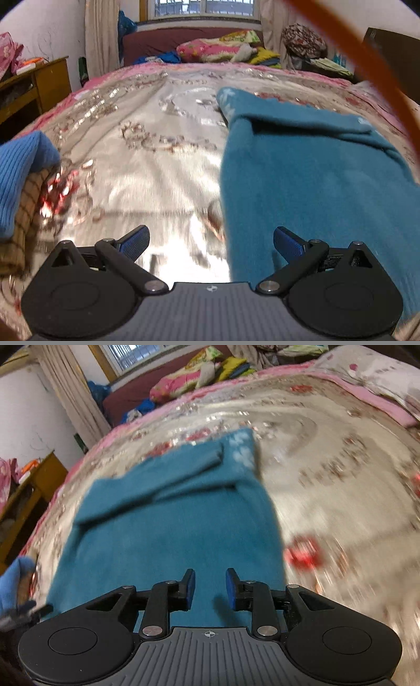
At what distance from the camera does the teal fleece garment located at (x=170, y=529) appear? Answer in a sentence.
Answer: It's about 10.7 inches away.
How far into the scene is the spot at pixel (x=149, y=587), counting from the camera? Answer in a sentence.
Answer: I'd estimate 8.8 inches.
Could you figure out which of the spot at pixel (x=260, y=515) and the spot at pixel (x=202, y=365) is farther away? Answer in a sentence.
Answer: I think the spot at pixel (x=202, y=365).
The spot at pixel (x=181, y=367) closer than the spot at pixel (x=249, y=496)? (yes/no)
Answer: no
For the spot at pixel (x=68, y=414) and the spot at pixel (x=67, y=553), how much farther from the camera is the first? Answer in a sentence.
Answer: My estimate is 52.0 inches.
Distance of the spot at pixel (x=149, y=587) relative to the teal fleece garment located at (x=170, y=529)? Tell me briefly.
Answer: 3.5 inches or so.
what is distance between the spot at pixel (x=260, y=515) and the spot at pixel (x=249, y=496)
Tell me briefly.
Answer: Best guess: 1.3 inches.
